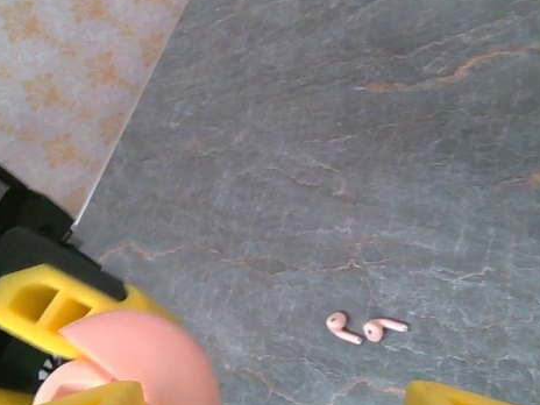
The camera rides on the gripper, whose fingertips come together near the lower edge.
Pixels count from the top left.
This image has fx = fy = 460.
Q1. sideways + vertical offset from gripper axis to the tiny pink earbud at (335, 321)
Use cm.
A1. 5.0 cm right and 15.4 cm down

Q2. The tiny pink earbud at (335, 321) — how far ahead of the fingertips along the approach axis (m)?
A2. 0.228 m

